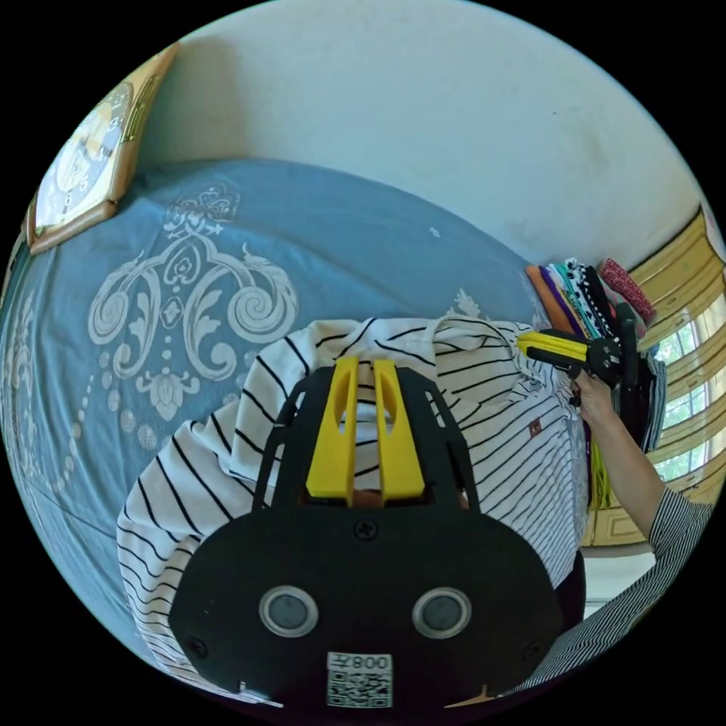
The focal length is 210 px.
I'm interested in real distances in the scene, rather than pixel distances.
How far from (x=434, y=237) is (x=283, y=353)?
0.457m

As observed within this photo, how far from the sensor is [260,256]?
256mm

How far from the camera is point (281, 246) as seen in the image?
273 millimetres

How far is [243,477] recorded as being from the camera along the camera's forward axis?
155 mm

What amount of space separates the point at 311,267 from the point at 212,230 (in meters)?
0.179

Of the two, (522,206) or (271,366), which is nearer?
(271,366)

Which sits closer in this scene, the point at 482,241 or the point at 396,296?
the point at 396,296

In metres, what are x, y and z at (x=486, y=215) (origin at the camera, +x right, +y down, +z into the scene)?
(0.439, -0.563, 0.576)

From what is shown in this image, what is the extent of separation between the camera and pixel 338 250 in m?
0.311

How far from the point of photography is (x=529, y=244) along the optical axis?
2.338ft

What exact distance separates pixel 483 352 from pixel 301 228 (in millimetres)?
391

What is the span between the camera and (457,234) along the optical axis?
1.656ft

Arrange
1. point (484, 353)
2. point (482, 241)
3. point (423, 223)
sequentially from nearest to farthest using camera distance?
point (484, 353)
point (423, 223)
point (482, 241)

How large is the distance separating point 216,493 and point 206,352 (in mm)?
148

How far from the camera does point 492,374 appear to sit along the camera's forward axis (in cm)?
36.1

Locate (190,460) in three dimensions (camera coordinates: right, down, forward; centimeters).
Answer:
(-16.1, 8.3, 14.5)

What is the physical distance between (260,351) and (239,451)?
11.5 centimetres

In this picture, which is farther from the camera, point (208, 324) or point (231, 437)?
point (208, 324)

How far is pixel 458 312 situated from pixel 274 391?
34.7 cm

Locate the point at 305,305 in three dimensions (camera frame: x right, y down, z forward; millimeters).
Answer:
(-79, -83, 263)

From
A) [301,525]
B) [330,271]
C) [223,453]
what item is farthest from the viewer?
[330,271]

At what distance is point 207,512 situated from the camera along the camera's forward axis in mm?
132

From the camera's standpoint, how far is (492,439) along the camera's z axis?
12.49 inches
